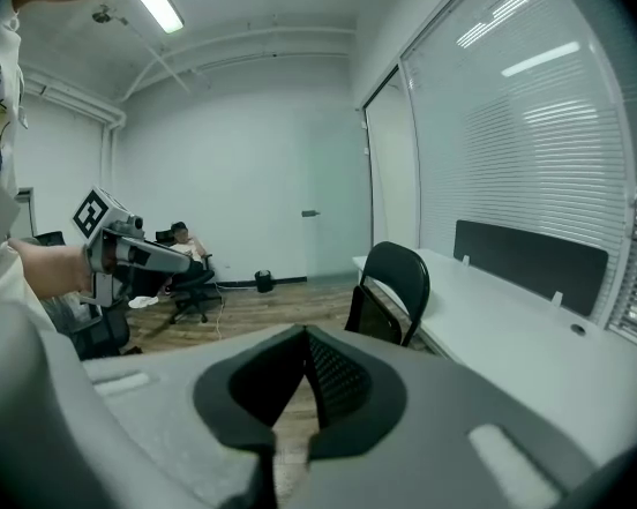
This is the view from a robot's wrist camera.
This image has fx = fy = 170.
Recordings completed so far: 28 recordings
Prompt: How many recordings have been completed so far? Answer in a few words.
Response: 28 recordings

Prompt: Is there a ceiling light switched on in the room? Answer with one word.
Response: Yes

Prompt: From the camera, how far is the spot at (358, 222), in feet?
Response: 7.2 feet

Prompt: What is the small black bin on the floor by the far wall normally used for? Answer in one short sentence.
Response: It is normally used for holding trash.

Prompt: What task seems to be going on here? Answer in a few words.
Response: Handling a gripper device in an office

